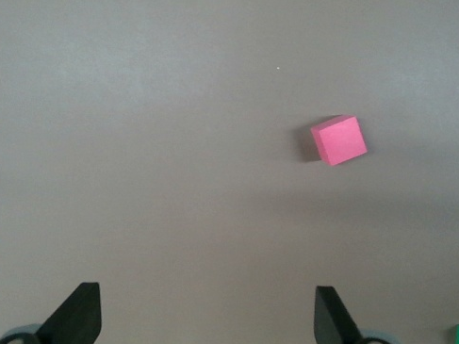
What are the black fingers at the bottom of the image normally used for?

They are normally used for grasping and holding objects.

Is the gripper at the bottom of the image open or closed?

The gripper is open, with its two fingers spread apart.

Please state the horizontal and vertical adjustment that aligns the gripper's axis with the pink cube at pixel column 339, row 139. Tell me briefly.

The offset is 7 inches to the right and 3 inches up.

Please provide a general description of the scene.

A pink cube rests on a plain, greyish surface in the right half of the view. Two black gripper fingers are visible along the bottom edge, and a small part of a green object appears at the lower right edge. The remainder of the surface is largely empty.

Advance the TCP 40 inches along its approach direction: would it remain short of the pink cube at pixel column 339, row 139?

no

